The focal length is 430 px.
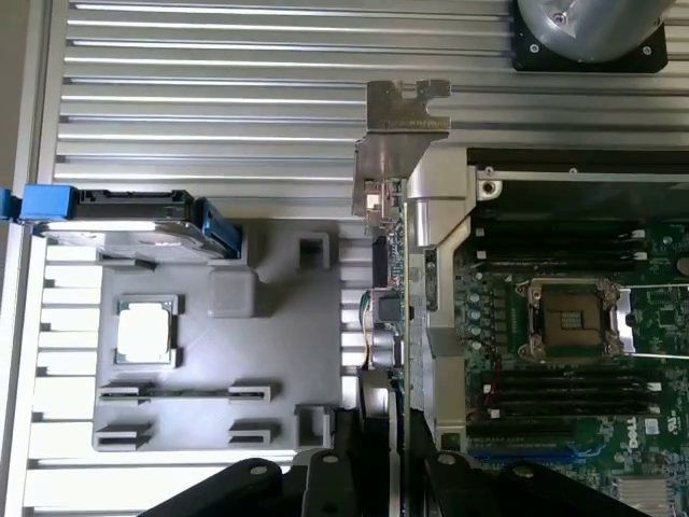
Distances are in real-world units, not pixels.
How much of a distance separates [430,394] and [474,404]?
16.4 centimetres

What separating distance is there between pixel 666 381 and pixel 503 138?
273mm

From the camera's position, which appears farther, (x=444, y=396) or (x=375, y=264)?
(x=375, y=264)

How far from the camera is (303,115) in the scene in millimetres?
422

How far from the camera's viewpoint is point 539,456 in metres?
0.367

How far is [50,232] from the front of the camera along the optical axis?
0.255m

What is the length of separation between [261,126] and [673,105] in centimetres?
42.7

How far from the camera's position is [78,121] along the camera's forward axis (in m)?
0.418

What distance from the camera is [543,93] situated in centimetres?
43.6

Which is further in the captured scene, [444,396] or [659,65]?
[659,65]

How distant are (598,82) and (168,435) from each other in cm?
54.8

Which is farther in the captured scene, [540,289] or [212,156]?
[212,156]

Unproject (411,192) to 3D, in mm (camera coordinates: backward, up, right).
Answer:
(-243, 41, 39)

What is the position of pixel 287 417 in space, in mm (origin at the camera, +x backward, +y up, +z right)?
(-379, -138, -50)

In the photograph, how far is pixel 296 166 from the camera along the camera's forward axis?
1.362 ft

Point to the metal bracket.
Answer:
(402, 113)

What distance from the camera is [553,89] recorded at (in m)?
0.437

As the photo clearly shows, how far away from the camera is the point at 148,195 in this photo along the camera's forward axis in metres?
0.249

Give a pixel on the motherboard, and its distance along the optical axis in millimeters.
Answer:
(571,323), 383 millimeters
